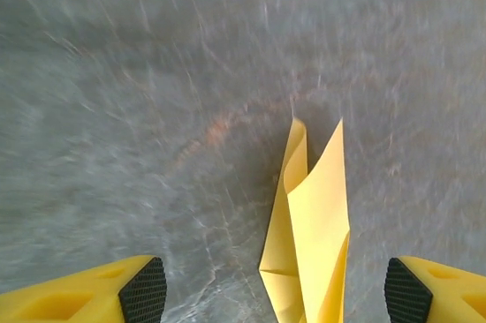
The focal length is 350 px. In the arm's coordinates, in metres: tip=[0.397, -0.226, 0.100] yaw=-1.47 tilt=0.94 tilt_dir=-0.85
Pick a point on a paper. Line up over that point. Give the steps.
Paper: pixel (305, 252)
Where the gripper would land: (134, 229)
Gap right in the picture ≈ 0.077 m
Gap up in the picture ≈ -0.020 m
Picture right, in the arm's axes = (cos(yaw), sin(yaw)) = (cos(-1.47), sin(-1.47)) = (0.101, -0.995)
Picture up, in the arm's axes = (-sin(yaw), cos(yaw)) = (0.995, 0.101)
Move = gap right × picture right + gap up × picture up = 0.077 × (0.101, -0.995) + (-0.020) × (0.995, 0.101) = (-0.012, -0.079) m
Goal = tip + move = (0.397, -0.226) + (-0.012, -0.079) = (0.385, -0.305) m
Length of the move = √((-0.012)² + (-0.079)²) = 0.080 m
Lined up already (within 0.02 m)? 0.080 ≥ 0.02, so no
